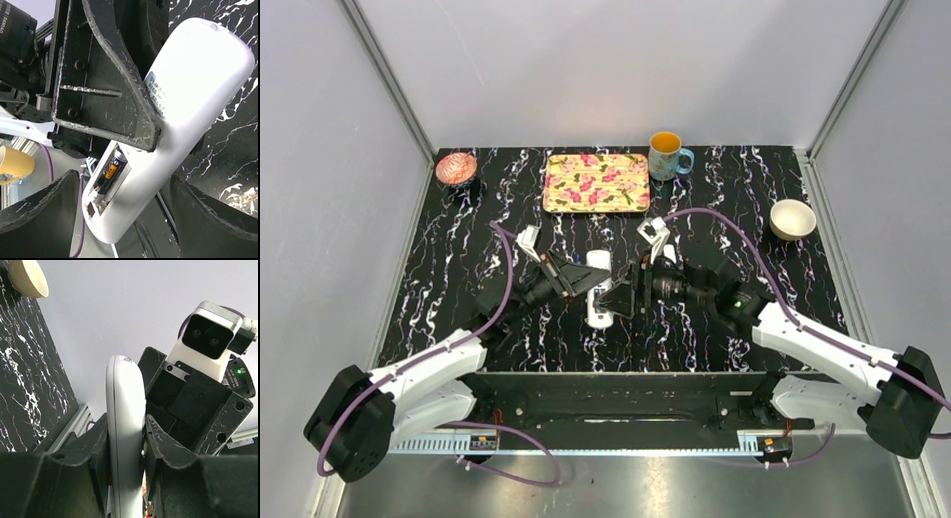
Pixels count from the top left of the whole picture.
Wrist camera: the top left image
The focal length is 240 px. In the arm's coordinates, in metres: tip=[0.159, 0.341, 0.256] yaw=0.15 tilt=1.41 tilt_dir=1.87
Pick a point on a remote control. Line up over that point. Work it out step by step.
Remote control: at (197, 81)
Where the gripper would land: (122, 182)
Error right in the image ≈ 0.068 m
Error up in the image ≈ 0.021 m
Image right, in the arm's axes = (cos(yaw), sin(yaw)) = (cos(0.15), sin(0.15)) = (0.989, 0.149)
Image up, in the arm's axes = (-sin(yaw), cos(yaw)) = (-0.149, 0.989)
Move = error right * image right + error up * image up = 0.068 * (0.989, 0.149) + 0.021 * (-0.149, 0.989) = (0.064, 0.031) m
Target = tip + move = (0.159, 0.341) + (0.064, 0.031) = (0.223, 0.372) m
Distance to move = sqrt(0.064^2 + 0.031^2) = 0.071 m
Lined up already (within 0.02 m)? 0.071 >= 0.02, so no
